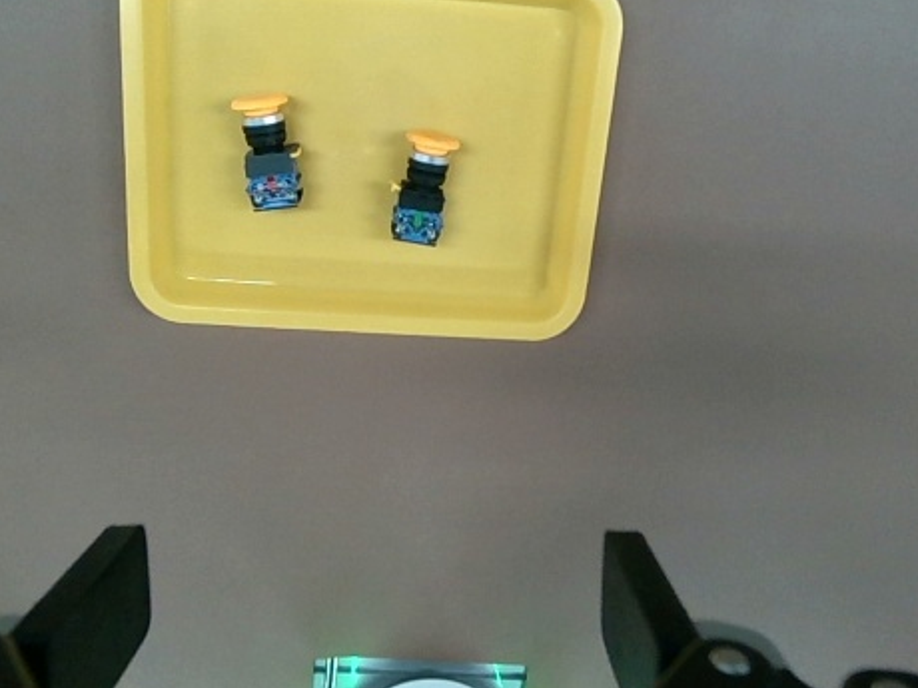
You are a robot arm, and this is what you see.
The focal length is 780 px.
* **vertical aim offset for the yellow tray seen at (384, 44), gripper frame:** 0.17 m up.
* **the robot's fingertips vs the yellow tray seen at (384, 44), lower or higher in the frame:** Lower.
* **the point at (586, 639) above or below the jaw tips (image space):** Below.
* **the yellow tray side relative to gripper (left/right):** Left.
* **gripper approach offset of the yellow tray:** 0.40 m.
